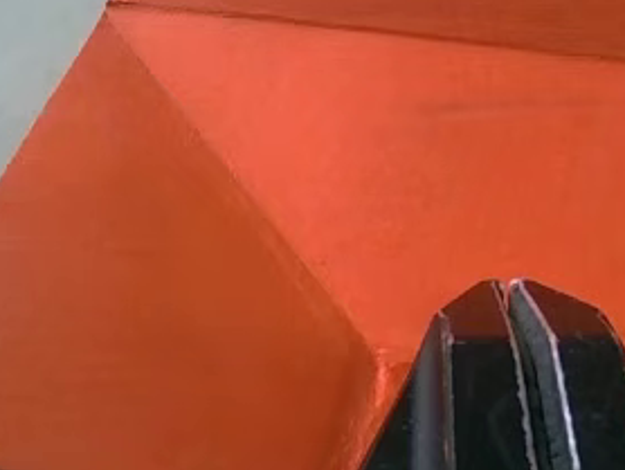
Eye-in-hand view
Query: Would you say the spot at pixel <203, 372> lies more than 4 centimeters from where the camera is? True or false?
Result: True.
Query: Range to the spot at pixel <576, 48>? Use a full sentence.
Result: The depth at the spot at pixel <576, 48> is 12.5 centimeters.
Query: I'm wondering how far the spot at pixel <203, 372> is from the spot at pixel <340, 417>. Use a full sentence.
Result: The Euclidean distance from the spot at pixel <340, 417> to the spot at pixel <203, 372> measures 1.5 centimeters.
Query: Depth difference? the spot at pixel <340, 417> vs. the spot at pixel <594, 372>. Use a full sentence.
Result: The offset in depth of the spot at pixel <340, 417> relative to the spot at pixel <594, 372> is 2.6 centimeters.
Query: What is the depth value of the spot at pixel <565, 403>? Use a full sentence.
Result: In this image, the depth of the spot at pixel <565, 403> is roughly 6.6 centimeters.
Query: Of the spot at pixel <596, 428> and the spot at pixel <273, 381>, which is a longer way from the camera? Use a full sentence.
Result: For the spot at pixel <596, 428> versus the spot at pixel <273, 381>, the deeper object is the spot at pixel <273, 381>.
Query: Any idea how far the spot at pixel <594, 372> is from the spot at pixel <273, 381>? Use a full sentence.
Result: The vector from the spot at pixel <594, 372> to the spot at pixel <273, 381> has a length of 3.9 centimeters.
